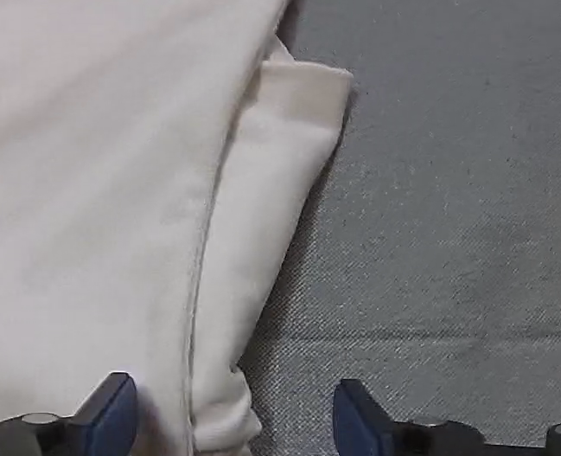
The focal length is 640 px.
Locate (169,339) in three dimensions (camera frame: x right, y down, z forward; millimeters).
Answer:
(-29, 29, 168)

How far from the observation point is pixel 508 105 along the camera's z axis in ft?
0.852

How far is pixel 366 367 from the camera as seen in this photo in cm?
21.1

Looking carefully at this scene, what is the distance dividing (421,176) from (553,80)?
3.39 inches

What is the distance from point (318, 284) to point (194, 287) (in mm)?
47

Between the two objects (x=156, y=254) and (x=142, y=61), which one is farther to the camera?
(x=142, y=61)

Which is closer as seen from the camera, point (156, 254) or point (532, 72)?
point (156, 254)

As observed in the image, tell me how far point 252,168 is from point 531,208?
0.355 feet

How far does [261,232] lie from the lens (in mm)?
216

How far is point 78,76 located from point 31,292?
0.096 metres

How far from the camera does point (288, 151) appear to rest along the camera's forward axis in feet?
0.775

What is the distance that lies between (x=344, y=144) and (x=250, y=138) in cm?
3.9

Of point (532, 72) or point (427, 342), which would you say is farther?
point (532, 72)

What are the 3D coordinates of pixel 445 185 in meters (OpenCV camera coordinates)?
(0.063, -0.016, 0.242)

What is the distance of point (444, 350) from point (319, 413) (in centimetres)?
4.8

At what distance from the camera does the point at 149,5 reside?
0.266 metres

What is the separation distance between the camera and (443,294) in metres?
0.223

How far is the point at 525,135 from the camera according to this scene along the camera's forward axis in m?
0.253

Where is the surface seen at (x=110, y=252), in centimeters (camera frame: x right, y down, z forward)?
(-5.6, 0.8, 20.9)

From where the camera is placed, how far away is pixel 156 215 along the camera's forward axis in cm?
21.6

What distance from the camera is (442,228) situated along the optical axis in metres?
0.234
